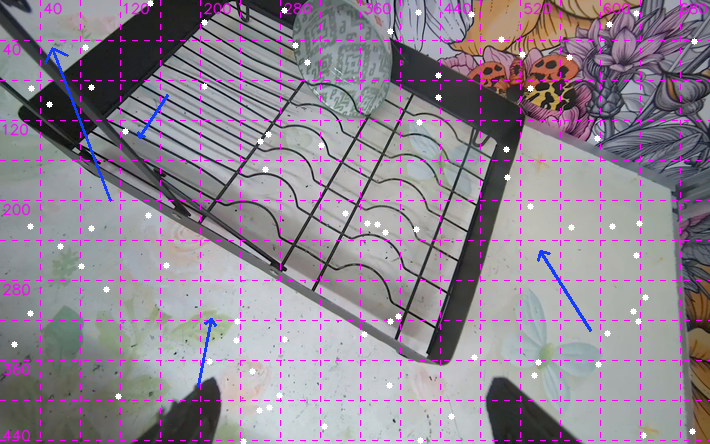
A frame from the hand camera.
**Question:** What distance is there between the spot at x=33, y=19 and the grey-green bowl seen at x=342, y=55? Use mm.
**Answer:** 384mm

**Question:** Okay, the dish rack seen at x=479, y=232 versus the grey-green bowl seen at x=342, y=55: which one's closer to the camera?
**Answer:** the dish rack

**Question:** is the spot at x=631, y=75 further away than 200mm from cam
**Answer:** yes

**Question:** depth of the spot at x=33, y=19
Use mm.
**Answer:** 354mm

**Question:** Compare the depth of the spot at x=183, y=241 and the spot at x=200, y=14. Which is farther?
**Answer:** the spot at x=200, y=14

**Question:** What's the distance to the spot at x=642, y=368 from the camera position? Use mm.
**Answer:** 299mm

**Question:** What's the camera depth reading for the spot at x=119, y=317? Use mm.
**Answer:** 249mm

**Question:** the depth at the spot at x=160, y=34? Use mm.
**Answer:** 317mm

